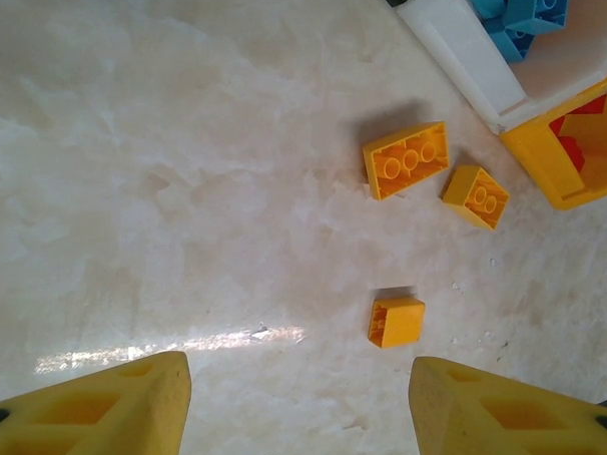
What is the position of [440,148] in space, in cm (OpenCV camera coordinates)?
(9.1, -5.3, 26.4)

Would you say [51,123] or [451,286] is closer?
[51,123]

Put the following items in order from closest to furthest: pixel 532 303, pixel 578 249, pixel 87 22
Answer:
pixel 87 22, pixel 532 303, pixel 578 249

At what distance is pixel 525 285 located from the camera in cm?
39.6

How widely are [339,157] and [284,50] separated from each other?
0.070 m

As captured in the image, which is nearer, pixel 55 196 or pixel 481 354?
pixel 55 196

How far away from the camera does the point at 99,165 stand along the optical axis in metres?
0.180

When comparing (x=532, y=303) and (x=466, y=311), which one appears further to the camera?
(x=532, y=303)

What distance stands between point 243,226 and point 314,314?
0.081 meters

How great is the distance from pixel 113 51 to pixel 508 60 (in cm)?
26.1

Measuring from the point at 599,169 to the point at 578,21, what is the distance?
13.1cm

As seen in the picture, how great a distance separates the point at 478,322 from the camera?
366 millimetres

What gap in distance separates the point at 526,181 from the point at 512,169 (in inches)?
1.07

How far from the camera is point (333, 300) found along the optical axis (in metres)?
0.269

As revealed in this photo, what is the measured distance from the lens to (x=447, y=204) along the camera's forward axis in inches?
11.89

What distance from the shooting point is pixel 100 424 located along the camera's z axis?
0.060 metres

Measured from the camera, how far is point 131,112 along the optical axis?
0.182m

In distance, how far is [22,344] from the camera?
0.585 feet

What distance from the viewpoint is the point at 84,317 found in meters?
0.190

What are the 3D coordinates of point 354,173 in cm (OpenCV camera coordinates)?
(3.3, -3.5, 25.6)

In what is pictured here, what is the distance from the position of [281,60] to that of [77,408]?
19.3 cm

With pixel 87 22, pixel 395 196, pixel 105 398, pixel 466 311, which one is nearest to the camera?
pixel 105 398

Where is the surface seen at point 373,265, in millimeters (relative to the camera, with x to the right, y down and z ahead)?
(50, 27, 282)
